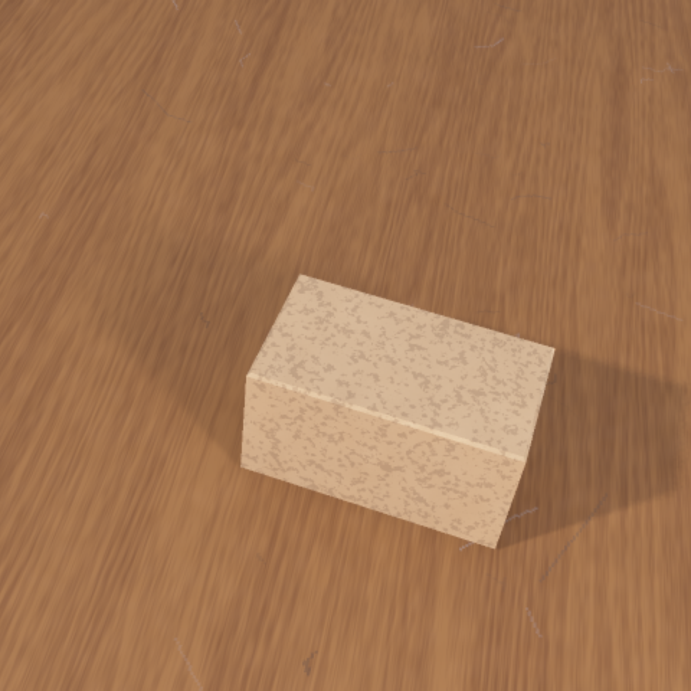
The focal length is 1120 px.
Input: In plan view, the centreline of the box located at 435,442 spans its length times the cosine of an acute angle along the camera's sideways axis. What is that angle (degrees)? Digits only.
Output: 17
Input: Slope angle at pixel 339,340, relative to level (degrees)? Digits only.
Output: 0
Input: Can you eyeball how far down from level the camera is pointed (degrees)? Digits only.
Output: 46
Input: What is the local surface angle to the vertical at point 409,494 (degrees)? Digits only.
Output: 0
